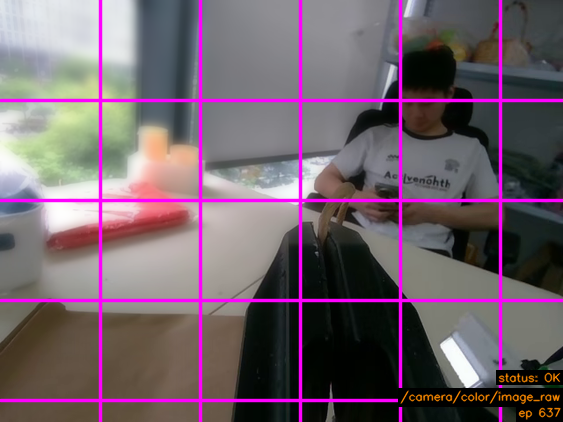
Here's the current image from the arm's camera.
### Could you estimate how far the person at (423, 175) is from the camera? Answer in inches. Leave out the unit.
37.8

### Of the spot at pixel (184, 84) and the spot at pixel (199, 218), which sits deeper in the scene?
spot at pixel (184, 84)

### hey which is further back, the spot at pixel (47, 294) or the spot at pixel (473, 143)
spot at pixel (473, 143)

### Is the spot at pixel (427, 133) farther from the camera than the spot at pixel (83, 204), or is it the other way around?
spot at pixel (427, 133)

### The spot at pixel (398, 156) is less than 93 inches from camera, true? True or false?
True.

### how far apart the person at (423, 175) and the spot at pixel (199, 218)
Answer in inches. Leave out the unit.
25.2

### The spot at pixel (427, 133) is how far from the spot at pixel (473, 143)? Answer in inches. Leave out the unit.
5.0

